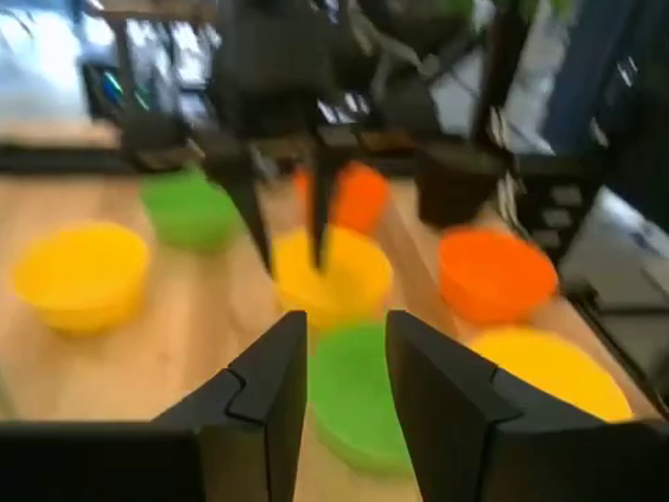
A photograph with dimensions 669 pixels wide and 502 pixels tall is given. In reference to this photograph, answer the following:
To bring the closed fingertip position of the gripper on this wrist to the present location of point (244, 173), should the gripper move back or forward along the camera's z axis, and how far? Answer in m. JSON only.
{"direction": "forward", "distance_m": 0.148}

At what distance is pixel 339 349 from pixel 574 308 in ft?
0.935

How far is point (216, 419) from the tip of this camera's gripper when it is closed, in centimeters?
5.6

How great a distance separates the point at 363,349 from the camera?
1.259ft

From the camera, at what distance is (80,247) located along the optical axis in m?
0.442

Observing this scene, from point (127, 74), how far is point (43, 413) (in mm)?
2051

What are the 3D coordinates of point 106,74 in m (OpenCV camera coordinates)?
(-1.251, -0.968, 2.398)

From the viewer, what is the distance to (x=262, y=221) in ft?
0.880

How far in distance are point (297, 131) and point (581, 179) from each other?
64.7 centimetres

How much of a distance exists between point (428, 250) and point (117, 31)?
6.184ft

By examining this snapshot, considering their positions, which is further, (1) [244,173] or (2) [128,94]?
(2) [128,94]

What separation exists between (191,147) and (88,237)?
0.250 metres

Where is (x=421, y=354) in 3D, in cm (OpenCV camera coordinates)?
(1.6, 1.9, 8.3)

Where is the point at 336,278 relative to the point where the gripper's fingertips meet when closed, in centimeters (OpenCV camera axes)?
(-0.2, 0.7, 34.8)

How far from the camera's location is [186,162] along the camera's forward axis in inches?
10.78

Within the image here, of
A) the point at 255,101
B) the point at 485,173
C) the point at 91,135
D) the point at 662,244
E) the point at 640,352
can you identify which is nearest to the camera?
the point at 255,101

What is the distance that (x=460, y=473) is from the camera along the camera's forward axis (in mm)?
69

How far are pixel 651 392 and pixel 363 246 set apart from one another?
29.1cm

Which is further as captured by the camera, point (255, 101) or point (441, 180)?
point (441, 180)

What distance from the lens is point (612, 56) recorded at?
2.610 m

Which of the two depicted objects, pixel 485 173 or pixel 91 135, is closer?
pixel 485 173

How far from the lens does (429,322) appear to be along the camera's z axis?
458mm

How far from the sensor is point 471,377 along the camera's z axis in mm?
73

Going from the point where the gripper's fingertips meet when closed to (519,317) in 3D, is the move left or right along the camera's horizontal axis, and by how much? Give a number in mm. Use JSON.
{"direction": "right", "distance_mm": 177}

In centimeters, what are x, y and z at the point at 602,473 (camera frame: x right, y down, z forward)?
(2.4, 2.0, 4.1)

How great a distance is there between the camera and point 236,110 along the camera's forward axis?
0.253m

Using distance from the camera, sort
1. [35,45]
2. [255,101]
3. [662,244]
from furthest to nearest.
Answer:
1. [35,45]
2. [662,244]
3. [255,101]
